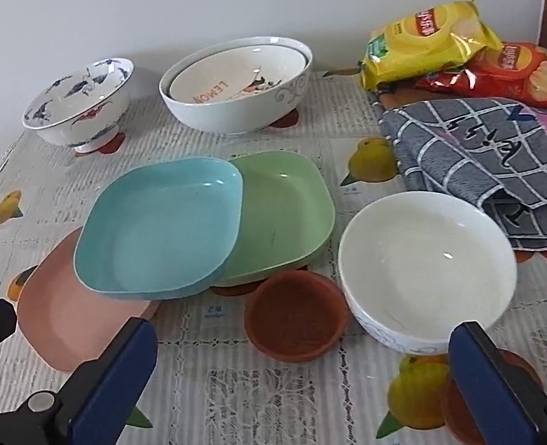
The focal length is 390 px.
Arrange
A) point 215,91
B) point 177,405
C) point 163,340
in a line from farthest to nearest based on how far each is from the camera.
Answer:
point 215,91
point 163,340
point 177,405

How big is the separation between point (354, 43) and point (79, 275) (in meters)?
0.503

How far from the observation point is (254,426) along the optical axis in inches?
9.32

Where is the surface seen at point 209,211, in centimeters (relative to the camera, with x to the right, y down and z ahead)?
(-5.4, -0.9, 32.4)

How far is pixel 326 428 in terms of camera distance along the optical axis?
0.751 feet

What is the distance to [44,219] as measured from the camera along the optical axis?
422 millimetres

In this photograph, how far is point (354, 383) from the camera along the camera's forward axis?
24.8cm

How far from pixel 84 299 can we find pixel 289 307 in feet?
0.632

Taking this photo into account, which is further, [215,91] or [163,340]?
[215,91]

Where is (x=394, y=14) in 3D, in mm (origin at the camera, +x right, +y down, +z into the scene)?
(180, -319, 510)

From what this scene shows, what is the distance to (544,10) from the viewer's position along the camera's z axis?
18.35 inches

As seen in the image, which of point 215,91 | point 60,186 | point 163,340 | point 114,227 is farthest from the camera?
point 215,91

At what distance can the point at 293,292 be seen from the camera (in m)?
0.281

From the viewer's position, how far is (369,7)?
505mm

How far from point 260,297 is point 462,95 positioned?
0.371m

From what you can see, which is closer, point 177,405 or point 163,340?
point 177,405

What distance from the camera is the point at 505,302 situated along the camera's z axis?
0.207m

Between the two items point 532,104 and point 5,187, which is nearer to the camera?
point 532,104

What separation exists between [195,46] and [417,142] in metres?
0.392

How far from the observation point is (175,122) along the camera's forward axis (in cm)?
51.9

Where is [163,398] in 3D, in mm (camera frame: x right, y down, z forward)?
(-84, 131, 260)

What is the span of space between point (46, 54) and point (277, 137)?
44.2cm

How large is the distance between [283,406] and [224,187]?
185 millimetres
